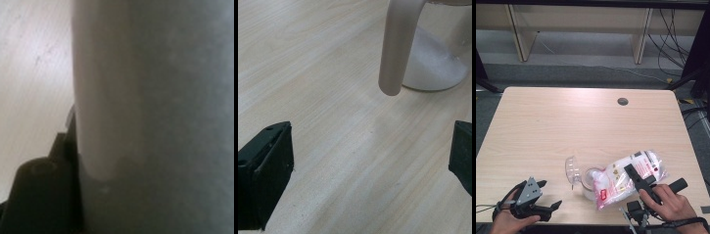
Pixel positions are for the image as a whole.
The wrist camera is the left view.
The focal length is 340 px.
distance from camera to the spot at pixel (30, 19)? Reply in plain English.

It's 0.311 m away.

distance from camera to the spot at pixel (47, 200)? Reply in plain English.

It's 0.069 m away.

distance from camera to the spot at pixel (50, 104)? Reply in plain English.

It's 0.445 m away.

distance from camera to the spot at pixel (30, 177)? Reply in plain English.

It's 0.077 m away.

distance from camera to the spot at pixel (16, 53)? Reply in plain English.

It's 0.312 m away.

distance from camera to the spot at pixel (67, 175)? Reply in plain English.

It's 0.078 m away.

